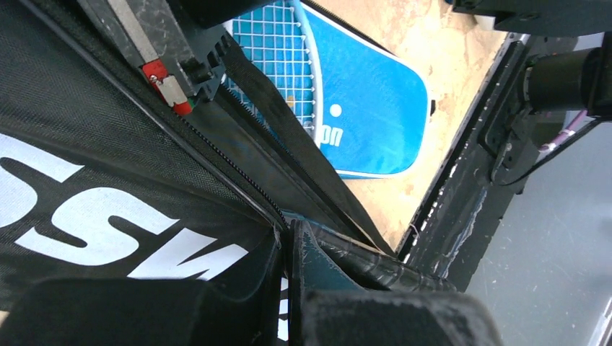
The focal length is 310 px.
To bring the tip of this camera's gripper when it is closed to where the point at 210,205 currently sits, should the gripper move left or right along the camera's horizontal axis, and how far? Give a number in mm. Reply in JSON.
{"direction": "left", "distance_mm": 57}

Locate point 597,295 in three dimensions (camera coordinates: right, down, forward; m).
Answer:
(0.518, 0.216, 0.555)

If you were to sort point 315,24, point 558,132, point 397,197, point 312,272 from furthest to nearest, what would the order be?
point 558,132 → point 397,197 → point 315,24 → point 312,272

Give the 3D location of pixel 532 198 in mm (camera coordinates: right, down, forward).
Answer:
(297, 30, 410)

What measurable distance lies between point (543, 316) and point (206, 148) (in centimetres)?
58.0

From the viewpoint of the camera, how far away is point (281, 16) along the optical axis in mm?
215

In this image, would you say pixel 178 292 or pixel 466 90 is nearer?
pixel 178 292

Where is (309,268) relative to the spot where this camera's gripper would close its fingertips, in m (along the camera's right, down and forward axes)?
(0.007, 0.002, -0.058)

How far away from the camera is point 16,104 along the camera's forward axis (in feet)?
0.416

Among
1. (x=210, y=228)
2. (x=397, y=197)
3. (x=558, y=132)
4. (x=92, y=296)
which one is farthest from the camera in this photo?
(x=558, y=132)

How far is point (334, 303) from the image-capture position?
0.109 ft

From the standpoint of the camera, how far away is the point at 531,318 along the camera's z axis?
1.506ft

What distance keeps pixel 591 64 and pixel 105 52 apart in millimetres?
401

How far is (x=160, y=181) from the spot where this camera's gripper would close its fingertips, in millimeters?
88

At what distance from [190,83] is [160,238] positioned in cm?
13.0

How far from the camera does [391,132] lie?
27.1cm

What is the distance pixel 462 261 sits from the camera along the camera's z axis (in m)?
0.364

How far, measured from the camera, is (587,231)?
1.627ft

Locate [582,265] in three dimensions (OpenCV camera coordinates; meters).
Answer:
(0.449, 0.148, 0.508)

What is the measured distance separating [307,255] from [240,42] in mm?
165

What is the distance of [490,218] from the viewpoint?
375 millimetres

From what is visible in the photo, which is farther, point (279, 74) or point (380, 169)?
point (380, 169)

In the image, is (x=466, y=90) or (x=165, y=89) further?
(x=466, y=90)

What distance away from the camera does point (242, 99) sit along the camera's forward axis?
20.9 cm

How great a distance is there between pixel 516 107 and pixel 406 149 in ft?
0.590

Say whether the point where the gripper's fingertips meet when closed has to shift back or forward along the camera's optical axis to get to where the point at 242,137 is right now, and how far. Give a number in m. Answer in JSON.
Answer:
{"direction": "forward", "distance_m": 0.046}

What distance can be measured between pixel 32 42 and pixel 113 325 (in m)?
0.129
